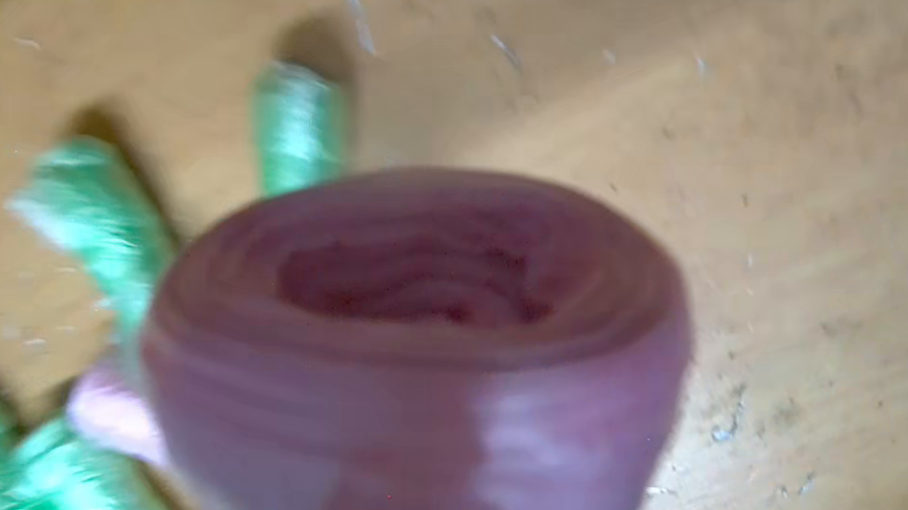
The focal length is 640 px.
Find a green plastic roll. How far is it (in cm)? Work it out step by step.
Location: (301, 110)
Opposite edges: (254, 130), (347, 123)
Apparent size = √((347 - 254)² + (130 - 123)²) = 93 px
True size ≈ 3.7 cm
Distance = focal length × true size / apparent size = 640 × 3.7 / 93 = 25.5 cm
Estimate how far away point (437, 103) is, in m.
0.268
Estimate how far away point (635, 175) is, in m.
0.257
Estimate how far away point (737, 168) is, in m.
0.250
